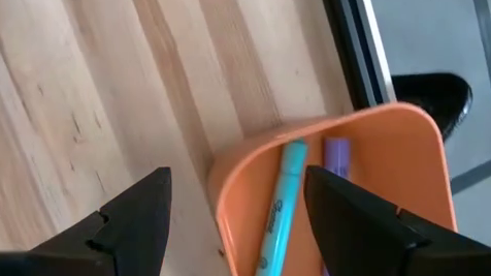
How far ahead of the fingertips, in the direction they point, is the orange bin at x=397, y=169? A rough figure will do. Answer: The orange bin lies ahead of the gripper tips, along the gripper axis, by 0.11 m.
distance gripper fingertips→the teal marker at x=294, y=152? A rough figure will do. Answer: The gap from the gripper tips to the teal marker at x=294, y=152 is around 0.15 m.
By how much, and which way, is the orange bin off to the side of the gripper? A rough figure will do. Answer: I need to move sideways to line up with the orange bin, and the move is 0.12 m right.
What is the forward (approach-axis) distance from the jaw tips to the purple marker at x=335, y=154? A rough figure will do. Answer: Projected onto the approach axis, the distance from the fingertips to the purple marker at x=335, y=154 comes to 0.13 m.
How far apart sideways are the gripper tips and the purple marker at x=335, y=154, and in what direction? A rough figure will do. Answer: The side-to-side move that centers the gripper on the purple marker at x=335, y=154 is 0.08 m right.
